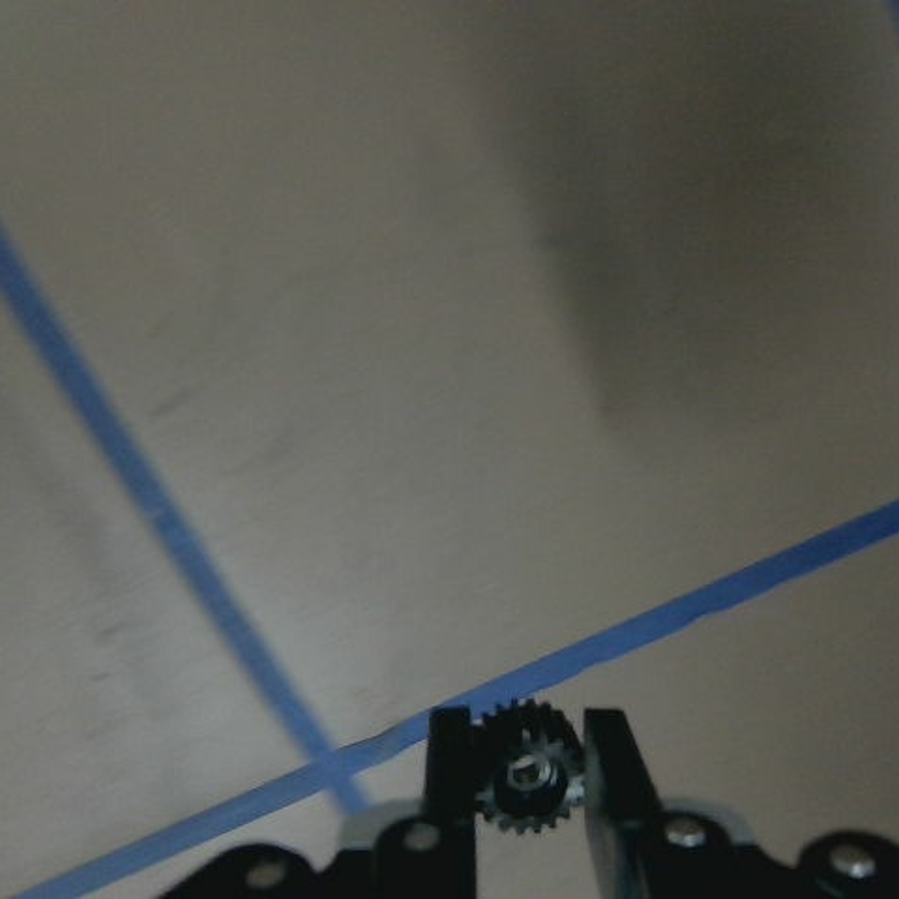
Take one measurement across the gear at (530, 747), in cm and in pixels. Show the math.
Actual span ≈ 2.1 cm
Endpoints: (530, 701), (530, 828)
Span in the image = 828 − 701 = 127 px
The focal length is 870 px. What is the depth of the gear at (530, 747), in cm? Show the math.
Depth = focal length × actual span / span in the image = 870 × 2.1 / 127 = 14.4 cm
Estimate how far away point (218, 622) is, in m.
0.254
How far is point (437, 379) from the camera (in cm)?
23.7
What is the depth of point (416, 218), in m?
0.226
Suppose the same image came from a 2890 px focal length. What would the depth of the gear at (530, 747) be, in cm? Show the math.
Depth = focal length × actual span / span in the image = 2890 × 2.1 / 127 = 47.8 cm
